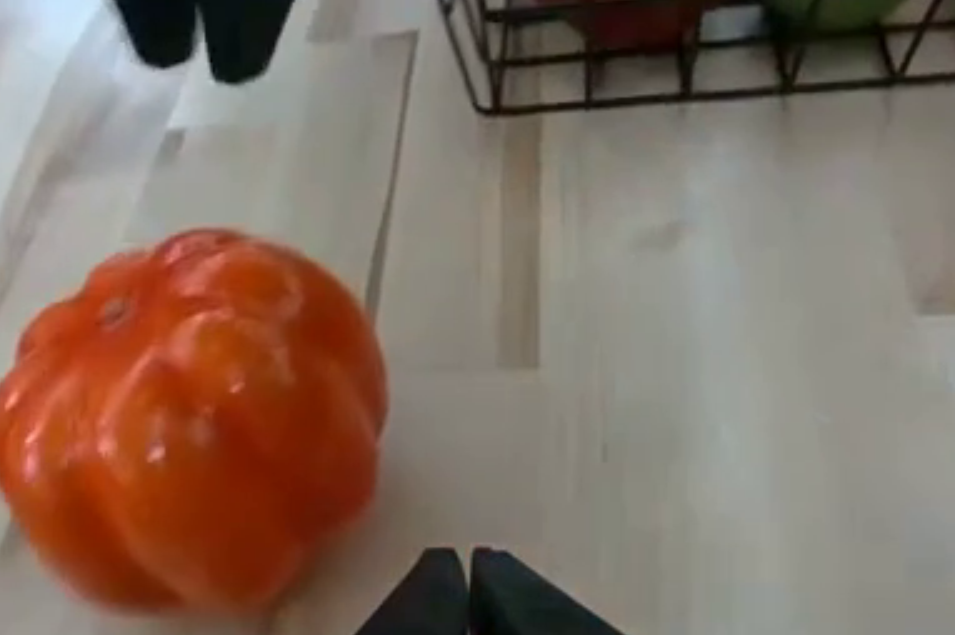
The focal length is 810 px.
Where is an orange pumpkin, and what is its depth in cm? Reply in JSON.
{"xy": [188, 416], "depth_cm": 13.5}
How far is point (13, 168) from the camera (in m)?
0.291
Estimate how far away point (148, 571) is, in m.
0.143
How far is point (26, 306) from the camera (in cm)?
24.8
